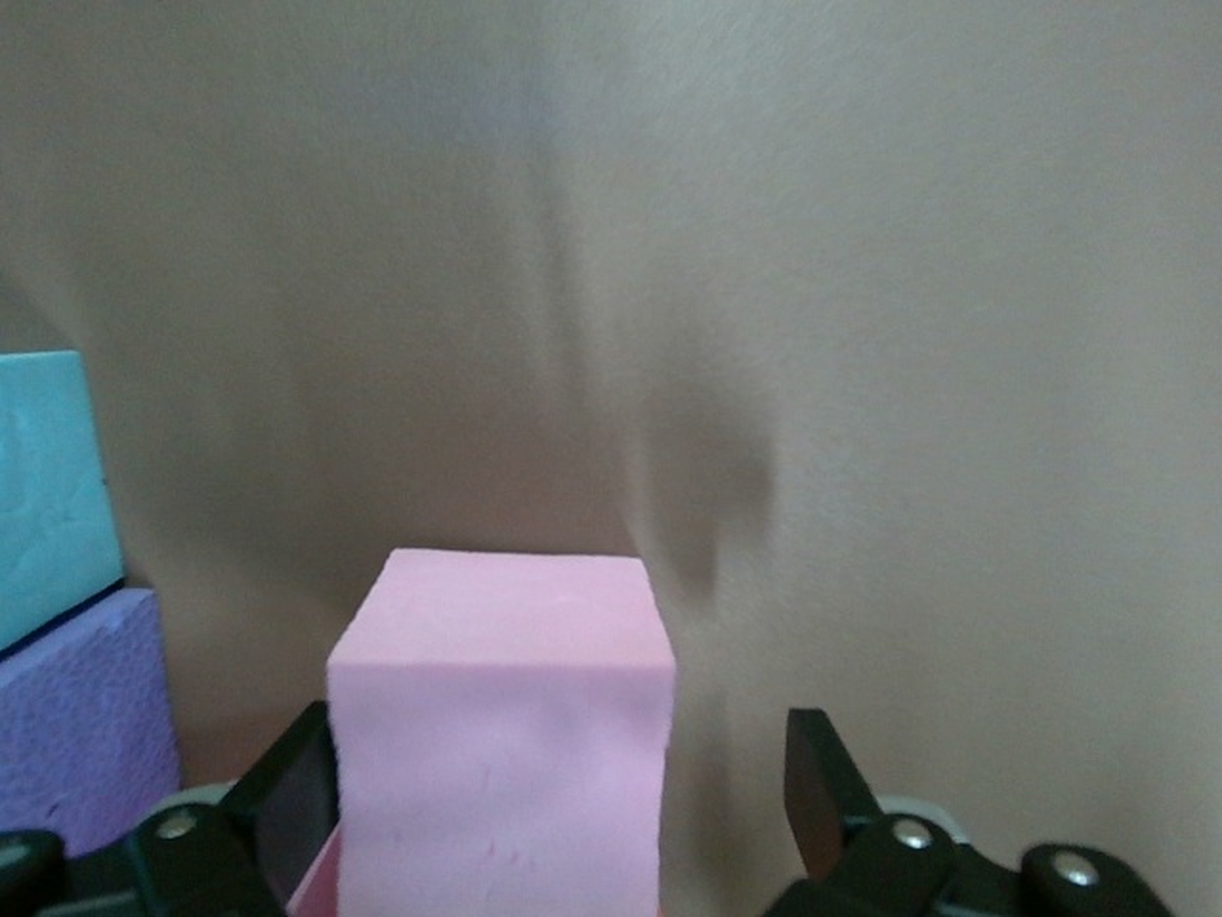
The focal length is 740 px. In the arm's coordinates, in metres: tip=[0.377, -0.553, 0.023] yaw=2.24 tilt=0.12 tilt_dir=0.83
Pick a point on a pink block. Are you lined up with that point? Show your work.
Pink block: pixel (505, 747)
Spot straight below the gripper: (570, 746)
Gap right in the image ≈ -0.011 m
Gap up in the image ≈ 0.019 m
Image right, in the arm's axes = (cos(yaw), sin(yaw)) = (cos(2.24), sin(2.24)) = (-0.620, 0.784)
Image up, in the arm's axes = (-sin(yaw), cos(yaw)) = (-0.784, -0.620)
Move = gap right · image right + gap up · image up = -0.011 · (-0.620, 0.784) + 0.019 · (-0.784, -0.620) = (-0.008, -0.020) m
New position = tip + move = (0.377, -0.553) + (-0.008, -0.020) = (0.369, -0.573) m
Length of the move = √((-0.008)² + (-0.020)²) = 0.022 m
Lined up (within 0.02 m)? 0.022 ≥ 0.02, so no
